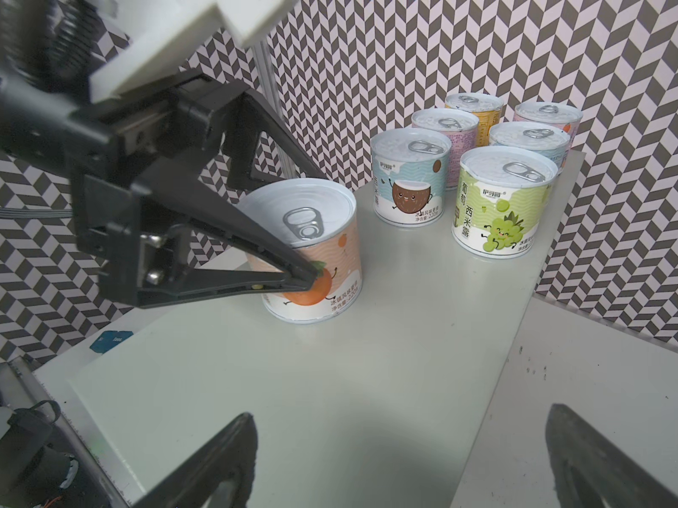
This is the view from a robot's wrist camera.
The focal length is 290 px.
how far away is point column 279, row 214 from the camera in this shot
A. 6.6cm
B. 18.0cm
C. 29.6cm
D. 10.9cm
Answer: B
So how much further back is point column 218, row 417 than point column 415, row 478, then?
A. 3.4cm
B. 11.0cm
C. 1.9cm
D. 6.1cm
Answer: A
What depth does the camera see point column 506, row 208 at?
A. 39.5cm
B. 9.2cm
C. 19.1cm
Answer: C
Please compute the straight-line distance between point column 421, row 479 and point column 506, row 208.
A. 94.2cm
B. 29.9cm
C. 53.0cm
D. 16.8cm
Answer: D
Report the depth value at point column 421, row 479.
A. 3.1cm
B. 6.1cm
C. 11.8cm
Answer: C
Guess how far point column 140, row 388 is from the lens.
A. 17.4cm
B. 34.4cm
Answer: A
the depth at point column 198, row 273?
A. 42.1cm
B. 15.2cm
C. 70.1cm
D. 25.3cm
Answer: B
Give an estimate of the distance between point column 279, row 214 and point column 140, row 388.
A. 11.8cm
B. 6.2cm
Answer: A
